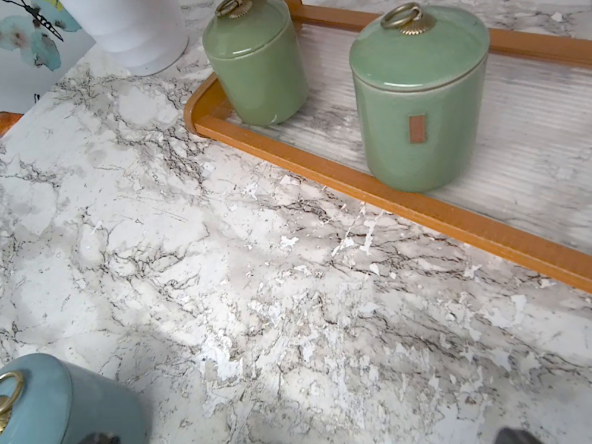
The real width of the sage green canister at <417, 57> is roughly 2.9 inches.
The depth at the blue canister at <49, 402> is 8.3 inches.
